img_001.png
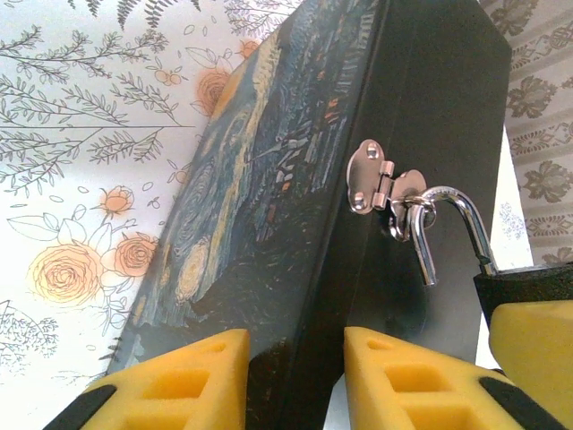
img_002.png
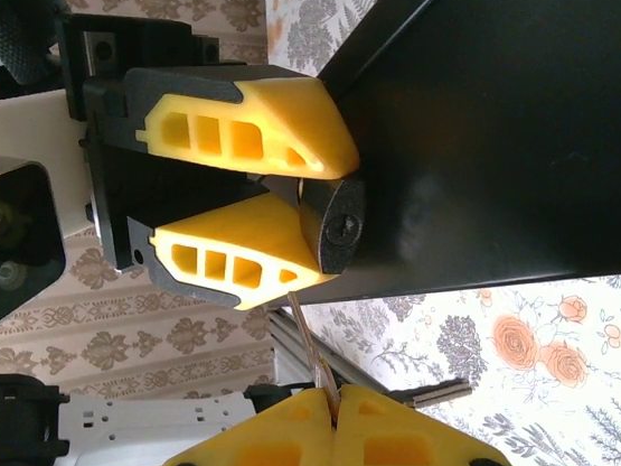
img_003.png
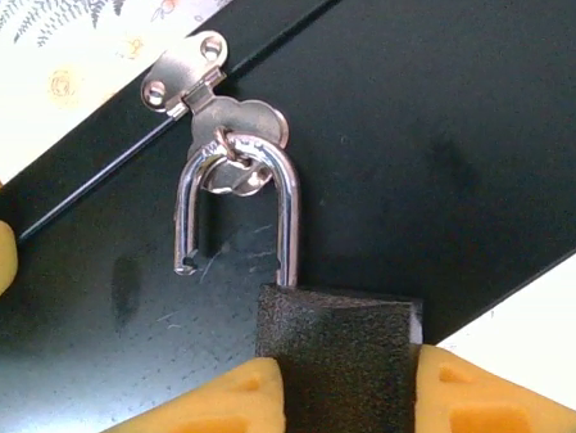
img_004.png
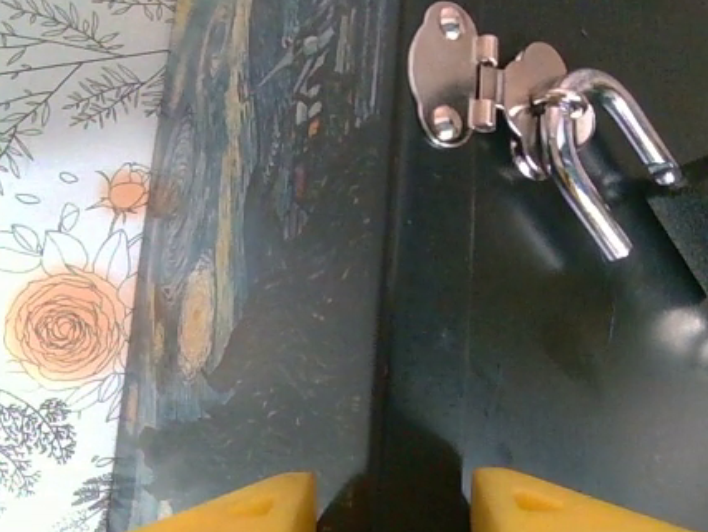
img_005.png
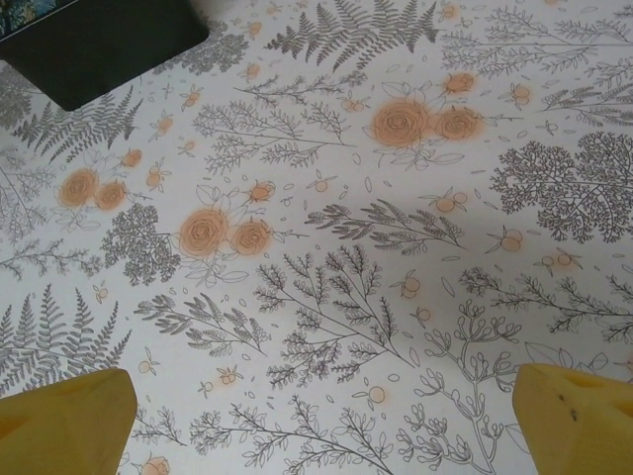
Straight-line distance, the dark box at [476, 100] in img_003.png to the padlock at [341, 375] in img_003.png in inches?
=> 2.4 inches.
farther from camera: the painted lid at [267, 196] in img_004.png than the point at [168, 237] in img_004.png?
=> No.
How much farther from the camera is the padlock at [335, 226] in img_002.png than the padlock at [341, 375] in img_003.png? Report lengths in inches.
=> 1.8 inches.
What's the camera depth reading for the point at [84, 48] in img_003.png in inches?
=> 13.6 inches.
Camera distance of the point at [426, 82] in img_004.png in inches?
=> 3.7 inches.
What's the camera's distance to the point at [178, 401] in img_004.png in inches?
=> 6.5 inches.
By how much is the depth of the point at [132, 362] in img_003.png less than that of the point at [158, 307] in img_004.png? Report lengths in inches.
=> 3.3 inches.
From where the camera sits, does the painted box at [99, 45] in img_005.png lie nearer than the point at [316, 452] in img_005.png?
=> No.
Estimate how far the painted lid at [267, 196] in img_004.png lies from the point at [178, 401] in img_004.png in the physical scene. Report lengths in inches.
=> 2.6 inches.
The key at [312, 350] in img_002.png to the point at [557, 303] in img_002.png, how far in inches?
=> 9.5 inches.
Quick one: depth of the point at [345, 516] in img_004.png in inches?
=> 3.4 inches.
